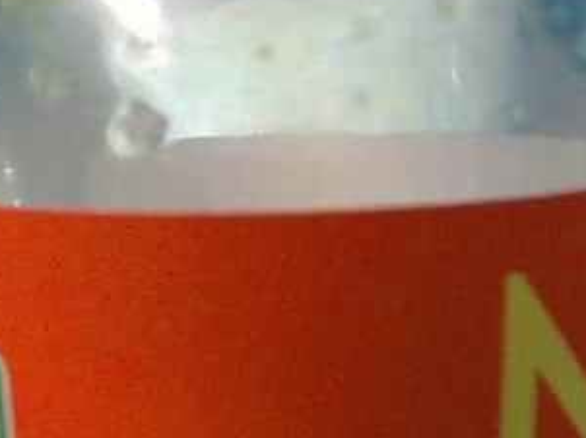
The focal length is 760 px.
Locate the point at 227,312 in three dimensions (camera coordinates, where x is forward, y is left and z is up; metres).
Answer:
(0.046, 0.004, -0.006)

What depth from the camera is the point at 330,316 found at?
46mm

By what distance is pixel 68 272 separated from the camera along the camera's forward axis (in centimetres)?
4.8

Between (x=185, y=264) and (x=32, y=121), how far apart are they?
0.063 ft

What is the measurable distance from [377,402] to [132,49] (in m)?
0.030

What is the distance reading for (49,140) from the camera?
5.5cm

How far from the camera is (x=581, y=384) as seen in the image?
0.171 ft

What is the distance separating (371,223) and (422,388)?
1.1 cm

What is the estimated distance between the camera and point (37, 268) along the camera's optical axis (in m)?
0.049

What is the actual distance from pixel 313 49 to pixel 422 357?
23 millimetres

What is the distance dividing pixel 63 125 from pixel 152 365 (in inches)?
0.78

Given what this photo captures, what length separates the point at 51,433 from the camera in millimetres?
49

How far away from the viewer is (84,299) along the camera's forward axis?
4.8cm

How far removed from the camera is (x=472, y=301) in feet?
0.157

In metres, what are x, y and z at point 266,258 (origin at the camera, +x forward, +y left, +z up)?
(0.046, 0.002, -0.002)

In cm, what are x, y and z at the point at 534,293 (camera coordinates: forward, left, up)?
(4.9, -1.6, -0.5)

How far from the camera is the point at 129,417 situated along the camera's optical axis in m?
0.047

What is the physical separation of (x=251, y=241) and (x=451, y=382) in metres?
0.015
